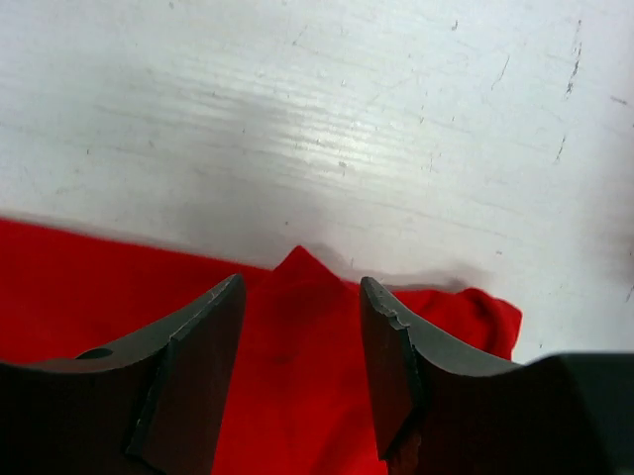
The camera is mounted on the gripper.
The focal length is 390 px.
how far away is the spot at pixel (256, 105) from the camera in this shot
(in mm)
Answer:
Depth: 167 millimeters.
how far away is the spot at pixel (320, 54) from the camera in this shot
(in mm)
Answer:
Depth: 167 millimeters.
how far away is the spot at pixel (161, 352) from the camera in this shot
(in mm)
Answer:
Depth: 76 millimeters.
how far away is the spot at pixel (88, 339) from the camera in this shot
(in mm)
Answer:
Depth: 176 millimeters.
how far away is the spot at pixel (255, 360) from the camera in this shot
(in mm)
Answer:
Depth: 188 millimeters.
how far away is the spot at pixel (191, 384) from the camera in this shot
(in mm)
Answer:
Depth: 88 millimeters.
